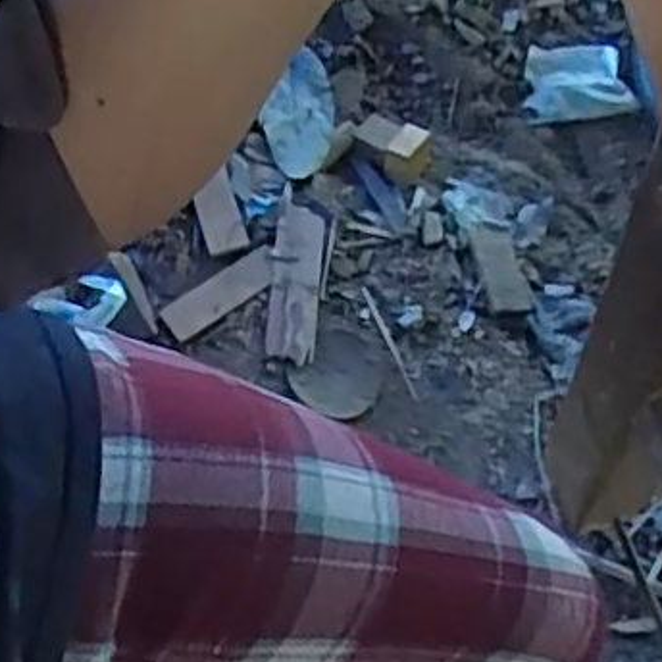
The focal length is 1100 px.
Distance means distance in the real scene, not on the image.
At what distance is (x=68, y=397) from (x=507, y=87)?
954 millimetres

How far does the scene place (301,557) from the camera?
53.5 centimetres

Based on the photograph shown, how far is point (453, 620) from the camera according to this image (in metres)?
0.603

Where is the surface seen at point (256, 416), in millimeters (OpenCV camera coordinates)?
(-38, 44, 565)

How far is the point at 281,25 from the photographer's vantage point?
26.6 centimetres

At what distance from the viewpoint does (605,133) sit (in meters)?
1.321

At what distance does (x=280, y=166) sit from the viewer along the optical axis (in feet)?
4.065

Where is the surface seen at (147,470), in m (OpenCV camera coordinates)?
(-0.087, 0.066, 0.517)

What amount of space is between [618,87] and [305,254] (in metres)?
0.445

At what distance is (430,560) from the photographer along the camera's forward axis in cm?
58.3

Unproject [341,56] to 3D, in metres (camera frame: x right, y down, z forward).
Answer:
(0.012, -0.328, 1.313)

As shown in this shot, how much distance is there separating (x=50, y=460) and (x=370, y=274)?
732 mm

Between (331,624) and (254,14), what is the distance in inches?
14.82

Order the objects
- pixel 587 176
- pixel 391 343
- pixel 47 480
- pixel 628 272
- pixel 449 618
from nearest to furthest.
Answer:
pixel 628 272
pixel 47 480
pixel 449 618
pixel 391 343
pixel 587 176

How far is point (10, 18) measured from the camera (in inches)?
10.69

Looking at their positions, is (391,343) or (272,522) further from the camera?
(391,343)

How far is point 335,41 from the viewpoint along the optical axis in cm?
131.0

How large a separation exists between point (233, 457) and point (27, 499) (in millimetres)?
102

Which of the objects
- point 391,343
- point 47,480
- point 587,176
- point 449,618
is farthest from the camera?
point 587,176

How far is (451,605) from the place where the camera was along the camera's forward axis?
600mm

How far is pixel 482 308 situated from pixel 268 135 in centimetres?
30.6

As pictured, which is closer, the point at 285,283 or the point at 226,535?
the point at 226,535

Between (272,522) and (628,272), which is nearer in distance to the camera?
(628,272)
